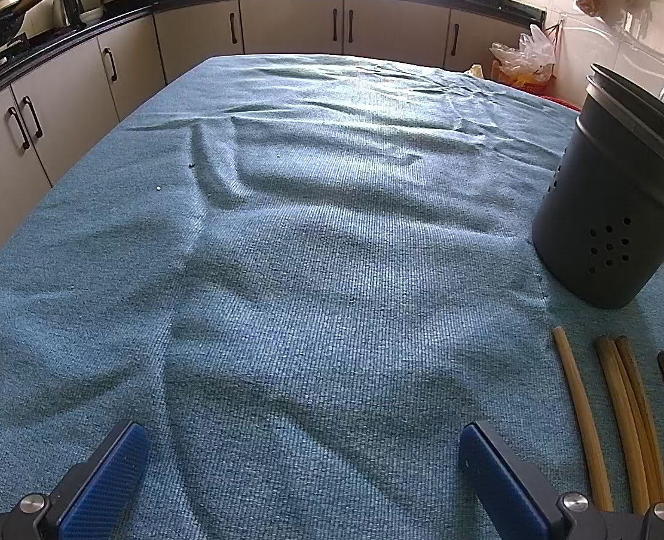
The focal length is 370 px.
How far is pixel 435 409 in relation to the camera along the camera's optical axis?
0.12 metres

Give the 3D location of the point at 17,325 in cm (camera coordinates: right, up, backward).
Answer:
(-14.7, -2.0, -12.4)

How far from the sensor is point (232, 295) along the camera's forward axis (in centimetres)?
14.3

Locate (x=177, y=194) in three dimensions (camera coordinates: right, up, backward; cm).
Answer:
(-8.5, 4.4, -19.1)

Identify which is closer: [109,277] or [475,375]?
[475,375]

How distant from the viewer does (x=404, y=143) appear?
24.1cm

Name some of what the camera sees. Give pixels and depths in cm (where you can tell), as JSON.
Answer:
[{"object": "dark perforated utensil holder", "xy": [619, 212]}, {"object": "blue tablecloth", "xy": [308, 278], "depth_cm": 15.2}]

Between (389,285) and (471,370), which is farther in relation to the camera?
(389,285)

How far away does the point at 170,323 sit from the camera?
0.434 feet

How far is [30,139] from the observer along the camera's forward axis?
2.181 ft

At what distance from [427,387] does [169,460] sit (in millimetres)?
90

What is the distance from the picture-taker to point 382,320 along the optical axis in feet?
0.46

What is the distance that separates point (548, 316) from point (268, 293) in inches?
4.90

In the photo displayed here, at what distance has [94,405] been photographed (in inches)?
4.15

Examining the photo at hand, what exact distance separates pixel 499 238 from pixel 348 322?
0.322 feet

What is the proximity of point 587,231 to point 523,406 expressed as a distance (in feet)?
0.28

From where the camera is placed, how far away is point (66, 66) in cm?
72.1

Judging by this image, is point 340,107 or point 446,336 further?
point 340,107
